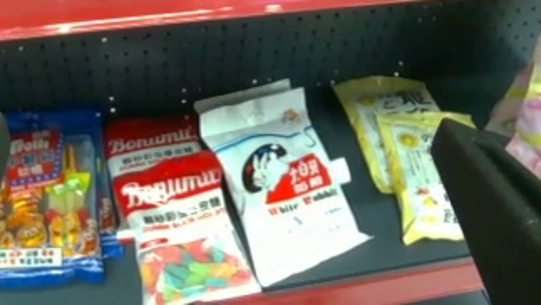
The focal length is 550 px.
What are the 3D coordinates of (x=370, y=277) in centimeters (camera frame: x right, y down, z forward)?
(10.8, 14.1, 63.1)

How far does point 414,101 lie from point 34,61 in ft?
1.666

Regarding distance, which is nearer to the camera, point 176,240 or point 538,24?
point 176,240

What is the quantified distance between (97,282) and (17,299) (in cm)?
8.5

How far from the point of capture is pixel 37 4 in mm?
239

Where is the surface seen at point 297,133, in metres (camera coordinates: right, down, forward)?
(0.028, -0.022, 0.683)

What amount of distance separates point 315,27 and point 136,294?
0.407 meters

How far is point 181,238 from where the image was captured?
586 millimetres

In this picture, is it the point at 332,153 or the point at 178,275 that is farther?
the point at 332,153

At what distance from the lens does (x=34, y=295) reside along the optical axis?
0.538 meters

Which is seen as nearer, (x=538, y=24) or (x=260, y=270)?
(x=260, y=270)

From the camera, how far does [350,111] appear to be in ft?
2.530

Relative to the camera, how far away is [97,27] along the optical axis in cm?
25.0

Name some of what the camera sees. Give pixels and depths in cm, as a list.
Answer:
- snack bags [277,185]: 63.5 cm

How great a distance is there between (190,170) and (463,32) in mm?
449

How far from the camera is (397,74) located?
0.832m

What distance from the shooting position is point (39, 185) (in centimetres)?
59.1

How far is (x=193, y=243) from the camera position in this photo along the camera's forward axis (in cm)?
58.8
